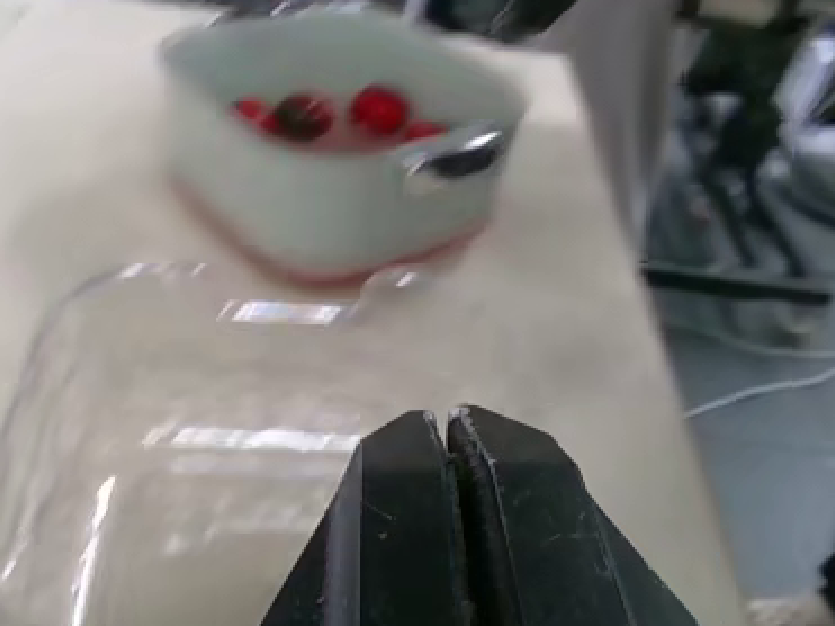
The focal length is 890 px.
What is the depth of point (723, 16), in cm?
27.6
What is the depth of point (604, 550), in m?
0.068
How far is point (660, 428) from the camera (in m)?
0.374
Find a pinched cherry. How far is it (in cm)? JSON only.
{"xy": [376, 111], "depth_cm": 47.5}
